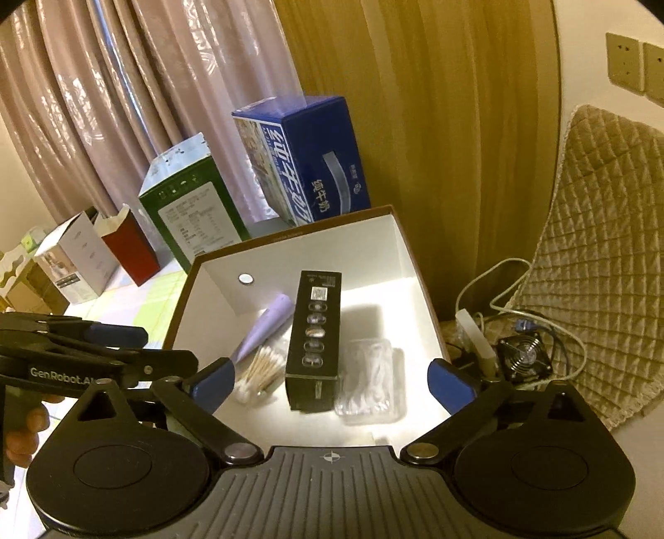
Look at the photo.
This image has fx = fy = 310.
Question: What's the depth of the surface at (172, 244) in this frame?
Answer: Approximately 17.3 inches.

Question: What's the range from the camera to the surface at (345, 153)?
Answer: Approximately 14.8 inches.

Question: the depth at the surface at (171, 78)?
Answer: Approximately 39.3 inches.

